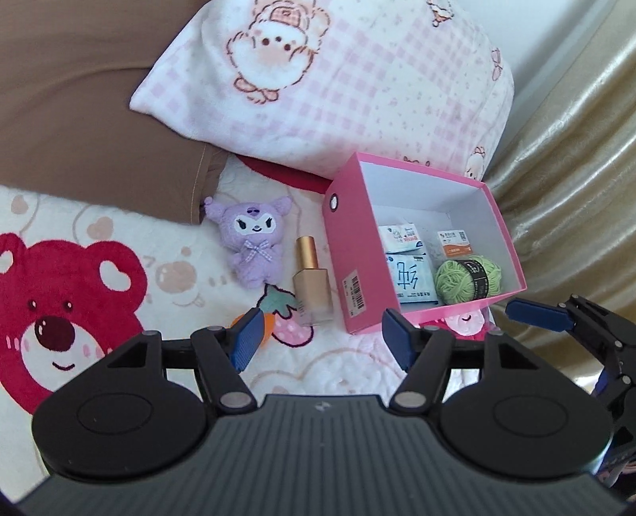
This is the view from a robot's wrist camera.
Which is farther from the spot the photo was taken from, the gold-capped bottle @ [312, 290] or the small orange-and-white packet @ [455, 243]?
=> Probably the small orange-and-white packet.
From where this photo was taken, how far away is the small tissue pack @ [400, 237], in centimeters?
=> 43.9 centimeters or so.
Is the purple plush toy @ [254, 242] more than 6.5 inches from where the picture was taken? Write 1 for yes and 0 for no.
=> 1
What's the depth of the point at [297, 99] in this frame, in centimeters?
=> 30.2 centimeters from the camera.
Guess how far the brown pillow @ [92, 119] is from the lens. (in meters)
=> Roughly 0.230 meters from the viewpoint.
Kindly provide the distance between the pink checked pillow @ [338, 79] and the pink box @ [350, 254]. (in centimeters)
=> Just about 21.7 centimeters.
